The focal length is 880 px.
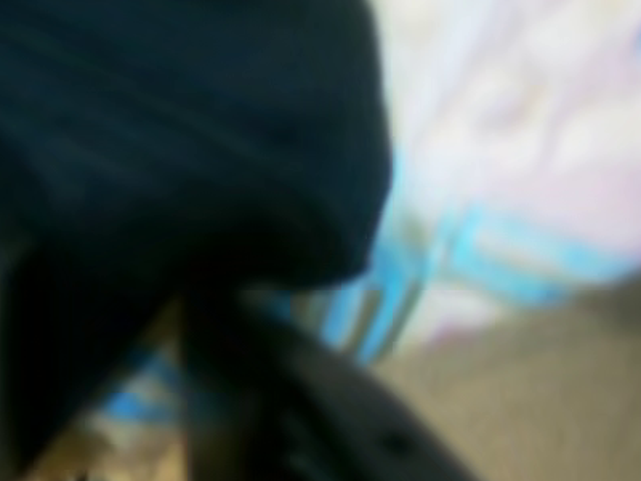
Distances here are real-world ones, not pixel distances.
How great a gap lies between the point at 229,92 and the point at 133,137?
1.3cm

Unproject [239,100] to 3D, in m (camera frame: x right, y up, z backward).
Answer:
(-0.011, 0.017, -0.114)

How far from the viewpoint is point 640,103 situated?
0.437 ft

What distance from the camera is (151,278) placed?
0.12m

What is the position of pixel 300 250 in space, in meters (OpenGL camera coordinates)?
(-0.003, -0.001, -0.118)

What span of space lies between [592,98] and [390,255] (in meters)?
0.03

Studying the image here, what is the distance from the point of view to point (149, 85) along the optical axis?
0.11 meters

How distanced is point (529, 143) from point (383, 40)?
25 millimetres

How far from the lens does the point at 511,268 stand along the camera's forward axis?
136 mm

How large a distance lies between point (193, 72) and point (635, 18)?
0.06 m

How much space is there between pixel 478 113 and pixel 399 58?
0.01 meters

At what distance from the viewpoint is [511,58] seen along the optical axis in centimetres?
13.2

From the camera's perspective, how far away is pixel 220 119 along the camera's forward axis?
0.11 meters

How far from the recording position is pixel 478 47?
13.2cm

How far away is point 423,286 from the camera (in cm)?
13.0

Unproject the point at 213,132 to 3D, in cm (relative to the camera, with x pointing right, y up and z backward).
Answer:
(-1.4, 1.4, -11.4)

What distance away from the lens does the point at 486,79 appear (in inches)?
5.20
